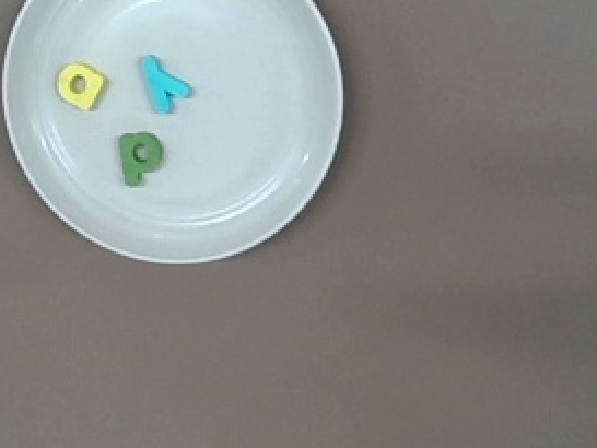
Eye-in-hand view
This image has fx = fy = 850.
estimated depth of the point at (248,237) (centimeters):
51.9
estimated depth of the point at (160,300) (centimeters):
55.3
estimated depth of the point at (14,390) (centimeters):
57.5
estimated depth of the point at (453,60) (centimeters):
50.2
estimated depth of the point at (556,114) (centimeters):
51.1
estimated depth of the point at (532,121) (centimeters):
51.2
